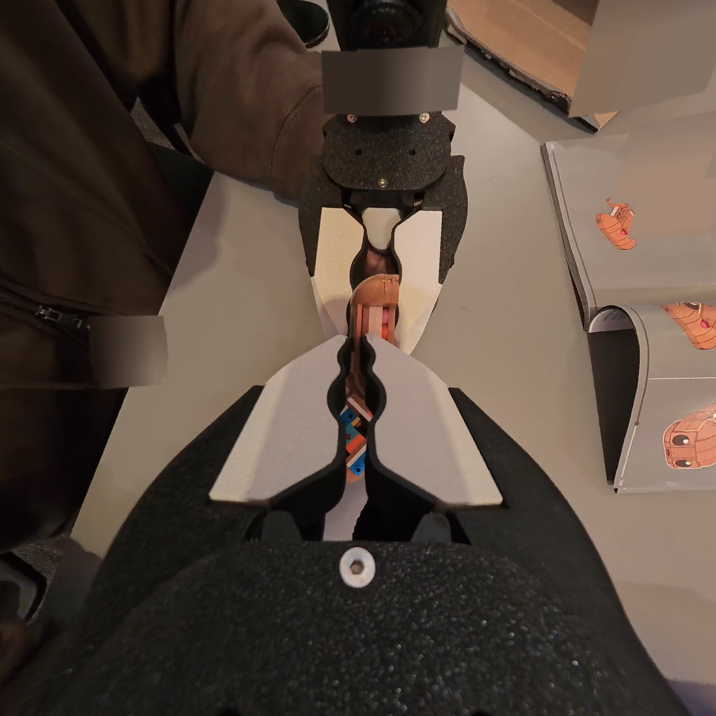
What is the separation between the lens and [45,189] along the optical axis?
0.20 metres

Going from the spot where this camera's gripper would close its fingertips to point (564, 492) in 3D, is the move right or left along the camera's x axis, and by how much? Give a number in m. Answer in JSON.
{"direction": "right", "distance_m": 0.168}

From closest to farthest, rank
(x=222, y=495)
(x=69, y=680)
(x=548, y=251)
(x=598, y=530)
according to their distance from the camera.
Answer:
(x=69, y=680) < (x=222, y=495) < (x=598, y=530) < (x=548, y=251)

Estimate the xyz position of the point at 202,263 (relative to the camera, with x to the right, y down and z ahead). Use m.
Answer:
(-0.150, -0.091, 0.290)

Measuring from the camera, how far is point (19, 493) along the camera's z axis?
0.25 metres

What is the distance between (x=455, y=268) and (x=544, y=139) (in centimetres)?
16.7

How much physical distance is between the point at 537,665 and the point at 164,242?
0.37 meters

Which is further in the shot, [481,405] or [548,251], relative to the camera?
[548,251]

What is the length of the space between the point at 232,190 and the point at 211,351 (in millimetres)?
166

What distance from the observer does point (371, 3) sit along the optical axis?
10.3cm

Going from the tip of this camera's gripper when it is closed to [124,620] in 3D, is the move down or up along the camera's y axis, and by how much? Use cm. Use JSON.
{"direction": "down", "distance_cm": 4.9}

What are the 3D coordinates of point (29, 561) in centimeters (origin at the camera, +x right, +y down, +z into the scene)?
(-39.8, 24.7, 36.3)

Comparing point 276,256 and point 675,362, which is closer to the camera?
point 675,362

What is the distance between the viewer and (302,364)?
0.11 m

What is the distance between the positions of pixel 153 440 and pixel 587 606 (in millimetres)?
305

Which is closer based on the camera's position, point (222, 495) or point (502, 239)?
point (222, 495)

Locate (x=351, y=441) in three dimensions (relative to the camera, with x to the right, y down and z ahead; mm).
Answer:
(-5, 63, 227)

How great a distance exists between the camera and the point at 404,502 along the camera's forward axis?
69 millimetres

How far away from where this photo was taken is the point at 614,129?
0.30 m

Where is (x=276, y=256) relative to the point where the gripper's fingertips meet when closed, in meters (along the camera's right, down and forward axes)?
(-0.078, -0.089, 0.145)

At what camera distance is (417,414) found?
0.282 ft

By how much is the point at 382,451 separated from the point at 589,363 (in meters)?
0.27

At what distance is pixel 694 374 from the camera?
0.697ft

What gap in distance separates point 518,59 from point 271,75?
10.23 inches

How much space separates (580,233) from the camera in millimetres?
277

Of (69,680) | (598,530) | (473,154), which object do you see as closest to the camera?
(69,680)

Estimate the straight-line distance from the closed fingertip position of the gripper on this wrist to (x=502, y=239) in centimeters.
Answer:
22.2
